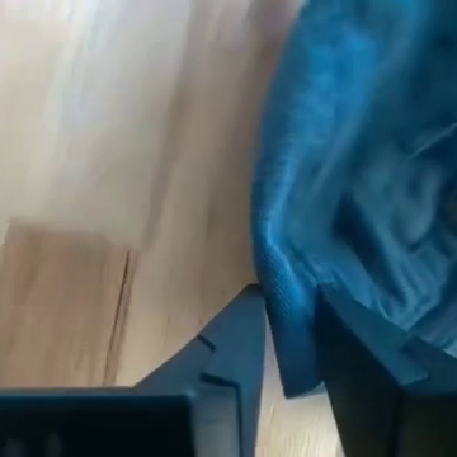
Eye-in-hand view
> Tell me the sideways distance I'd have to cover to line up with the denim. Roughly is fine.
right: 0.06 m
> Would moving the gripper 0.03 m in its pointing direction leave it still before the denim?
yes
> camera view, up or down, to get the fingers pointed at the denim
up
